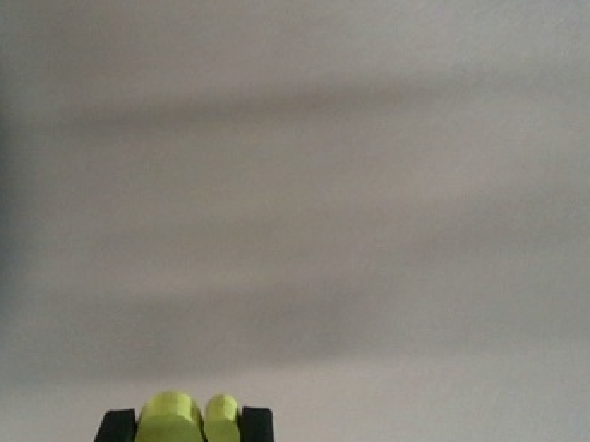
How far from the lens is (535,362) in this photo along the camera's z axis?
21.8cm

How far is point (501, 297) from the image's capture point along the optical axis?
8.13 inches

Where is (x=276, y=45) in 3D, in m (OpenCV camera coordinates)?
(-0.005, -0.045, 0.167)

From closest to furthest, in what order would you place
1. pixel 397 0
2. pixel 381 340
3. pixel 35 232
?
pixel 397 0 < pixel 35 232 < pixel 381 340

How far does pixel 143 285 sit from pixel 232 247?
0.097ft

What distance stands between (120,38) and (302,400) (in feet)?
0.417

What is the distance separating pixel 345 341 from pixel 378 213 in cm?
4.5

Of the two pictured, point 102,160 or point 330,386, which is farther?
point 330,386

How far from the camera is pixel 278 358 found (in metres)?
0.211

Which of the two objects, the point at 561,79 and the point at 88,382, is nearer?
the point at 561,79

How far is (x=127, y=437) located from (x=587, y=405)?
0.507 ft

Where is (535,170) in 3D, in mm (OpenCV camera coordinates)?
(66, -14, 188)

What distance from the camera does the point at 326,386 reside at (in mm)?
217

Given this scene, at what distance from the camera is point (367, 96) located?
17.5 cm

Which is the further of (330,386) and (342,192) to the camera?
(330,386)

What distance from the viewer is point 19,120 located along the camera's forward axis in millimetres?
170

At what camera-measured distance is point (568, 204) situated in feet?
0.636

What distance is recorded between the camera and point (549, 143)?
185 millimetres

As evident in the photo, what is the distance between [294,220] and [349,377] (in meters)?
0.059

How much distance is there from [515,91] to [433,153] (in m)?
0.026

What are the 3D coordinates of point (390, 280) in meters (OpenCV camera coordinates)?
(0.028, 0.017, 0.201)

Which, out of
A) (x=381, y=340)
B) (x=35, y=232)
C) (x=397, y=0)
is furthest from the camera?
(x=381, y=340)

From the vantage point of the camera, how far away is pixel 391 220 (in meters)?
0.192
